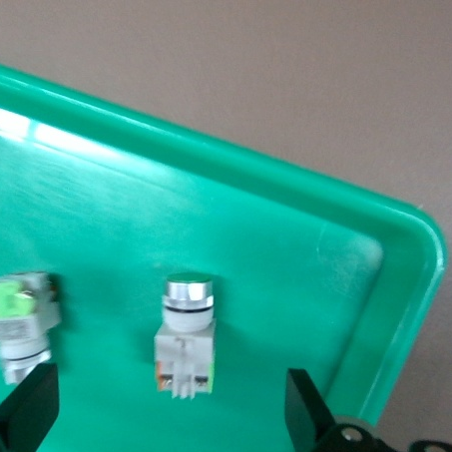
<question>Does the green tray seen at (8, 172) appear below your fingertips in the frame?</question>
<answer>No</answer>
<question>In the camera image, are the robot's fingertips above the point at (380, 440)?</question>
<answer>Yes</answer>
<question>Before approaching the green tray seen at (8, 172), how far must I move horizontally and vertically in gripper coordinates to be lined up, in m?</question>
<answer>0.104 metres left, 0.099 metres up</answer>
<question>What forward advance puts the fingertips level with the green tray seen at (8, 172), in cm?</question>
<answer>Around 7.8 centimetres</answer>
